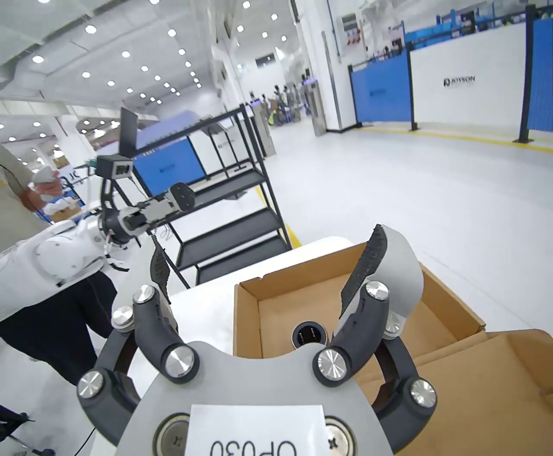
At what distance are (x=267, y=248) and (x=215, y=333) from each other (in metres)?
1.150

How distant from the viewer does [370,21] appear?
405.2 cm

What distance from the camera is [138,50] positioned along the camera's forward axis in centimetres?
437.7

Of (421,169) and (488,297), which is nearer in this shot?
(488,297)

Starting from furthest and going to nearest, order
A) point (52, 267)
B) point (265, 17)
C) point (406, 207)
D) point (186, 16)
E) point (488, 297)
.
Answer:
point (265, 17) > point (186, 16) > point (406, 207) > point (488, 297) > point (52, 267)

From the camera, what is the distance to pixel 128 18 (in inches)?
139.90

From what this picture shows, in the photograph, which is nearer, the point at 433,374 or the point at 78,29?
the point at 433,374

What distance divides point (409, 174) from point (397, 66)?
1.937m

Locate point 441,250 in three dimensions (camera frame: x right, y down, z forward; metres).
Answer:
(1.020, 0.152, 1.146)

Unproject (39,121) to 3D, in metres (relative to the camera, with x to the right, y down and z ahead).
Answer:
(-5.539, -2.539, 4.714)

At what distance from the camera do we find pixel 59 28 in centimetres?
309.0

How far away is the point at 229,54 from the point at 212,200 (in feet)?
18.708

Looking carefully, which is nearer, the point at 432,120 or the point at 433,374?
the point at 433,374

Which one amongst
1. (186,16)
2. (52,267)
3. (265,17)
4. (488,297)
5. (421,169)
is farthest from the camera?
(265,17)

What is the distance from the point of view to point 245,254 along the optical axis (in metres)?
1.631

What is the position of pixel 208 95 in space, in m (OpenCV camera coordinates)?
(-1.607, -3.573, 5.660)

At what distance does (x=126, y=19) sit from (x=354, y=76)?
14.339 feet

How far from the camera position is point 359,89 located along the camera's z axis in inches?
142.16

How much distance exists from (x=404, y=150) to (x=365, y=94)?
179.4 centimetres

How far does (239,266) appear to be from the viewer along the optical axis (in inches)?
60.56

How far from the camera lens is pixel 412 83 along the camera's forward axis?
2558 mm

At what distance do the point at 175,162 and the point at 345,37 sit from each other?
151.87 inches

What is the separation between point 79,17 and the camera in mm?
3082
